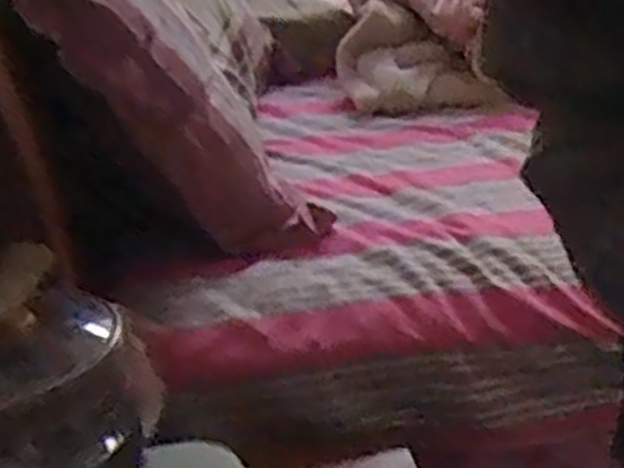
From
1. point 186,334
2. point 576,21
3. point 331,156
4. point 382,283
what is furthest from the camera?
point 331,156

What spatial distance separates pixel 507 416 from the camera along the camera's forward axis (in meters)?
0.921

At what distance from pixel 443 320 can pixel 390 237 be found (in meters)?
0.144

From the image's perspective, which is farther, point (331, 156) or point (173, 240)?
point (331, 156)

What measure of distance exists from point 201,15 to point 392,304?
60.7cm

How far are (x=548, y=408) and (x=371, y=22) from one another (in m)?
0.779

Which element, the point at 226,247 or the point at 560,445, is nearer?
the point at 560,445

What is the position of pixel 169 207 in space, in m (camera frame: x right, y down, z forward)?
(-0.150, -0.027, 0.995)

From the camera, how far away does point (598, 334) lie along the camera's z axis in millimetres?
935

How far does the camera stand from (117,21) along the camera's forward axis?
2.985 ft

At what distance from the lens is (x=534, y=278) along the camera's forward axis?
0.951 metres

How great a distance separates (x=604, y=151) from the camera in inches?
14.32

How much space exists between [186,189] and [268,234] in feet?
0.410

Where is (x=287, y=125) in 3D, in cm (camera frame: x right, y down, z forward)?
(-3.4, -15.6, 134.6)

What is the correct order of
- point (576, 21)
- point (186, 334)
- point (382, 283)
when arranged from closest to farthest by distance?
point (576, 21), point (186, 334), point (382, 283)

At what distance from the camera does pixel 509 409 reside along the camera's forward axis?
0.919m

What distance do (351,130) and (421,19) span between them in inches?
11.58

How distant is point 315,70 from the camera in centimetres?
158.9

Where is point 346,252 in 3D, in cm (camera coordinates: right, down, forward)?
(3.9, 2.0, 102.6)

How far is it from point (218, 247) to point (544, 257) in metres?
0.366

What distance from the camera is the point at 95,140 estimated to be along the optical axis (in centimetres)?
87.6

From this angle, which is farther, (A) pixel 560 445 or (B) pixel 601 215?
(A) pixel 560 445

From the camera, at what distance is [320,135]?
1.310 m
